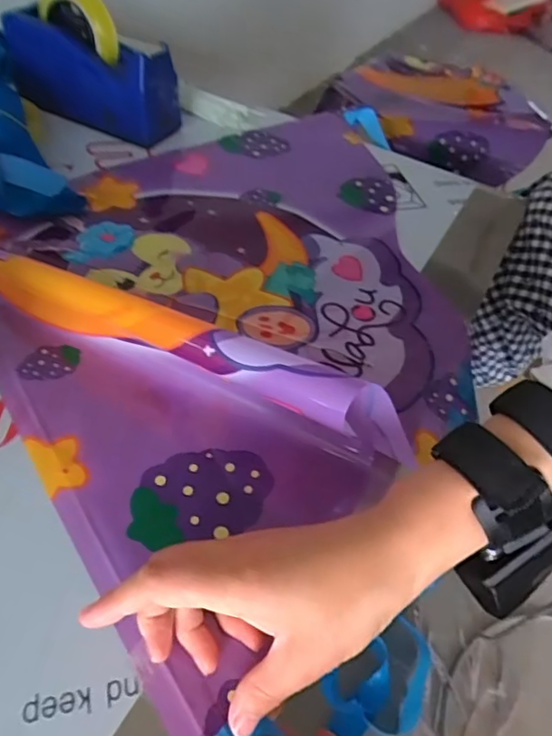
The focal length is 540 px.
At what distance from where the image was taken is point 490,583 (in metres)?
0.275

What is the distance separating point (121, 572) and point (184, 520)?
0.153ft

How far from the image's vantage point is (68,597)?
0.301m

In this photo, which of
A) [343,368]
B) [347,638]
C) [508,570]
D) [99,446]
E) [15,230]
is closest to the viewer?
[347,638]

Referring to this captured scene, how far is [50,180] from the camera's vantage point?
555 mm

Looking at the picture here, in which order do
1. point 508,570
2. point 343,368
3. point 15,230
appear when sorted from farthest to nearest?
point 15,230 > point 343,368 > point 508,570

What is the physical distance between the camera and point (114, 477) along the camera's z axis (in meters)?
0.352

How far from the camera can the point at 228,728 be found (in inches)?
10.51

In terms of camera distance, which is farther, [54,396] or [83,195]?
[83,195]

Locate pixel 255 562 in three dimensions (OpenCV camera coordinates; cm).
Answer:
(-1.0, 9.0, 25.2)

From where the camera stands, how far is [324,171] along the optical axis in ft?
2.115

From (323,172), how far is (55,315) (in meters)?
0.368

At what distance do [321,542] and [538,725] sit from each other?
658mm

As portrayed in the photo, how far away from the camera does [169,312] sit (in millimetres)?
366

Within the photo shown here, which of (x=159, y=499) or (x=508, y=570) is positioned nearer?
(x=508, y=570)

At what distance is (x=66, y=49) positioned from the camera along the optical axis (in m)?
0.611

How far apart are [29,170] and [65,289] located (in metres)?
0.229

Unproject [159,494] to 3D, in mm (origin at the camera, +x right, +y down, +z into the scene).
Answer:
(-75, 81, 348)

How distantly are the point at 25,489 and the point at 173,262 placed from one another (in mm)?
244

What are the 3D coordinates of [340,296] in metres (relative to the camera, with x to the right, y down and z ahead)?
(0.059, -0.066, 0.497)

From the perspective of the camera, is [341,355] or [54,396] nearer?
[54,396]

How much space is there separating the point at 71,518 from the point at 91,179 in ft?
1.330

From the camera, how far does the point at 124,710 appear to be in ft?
0.888
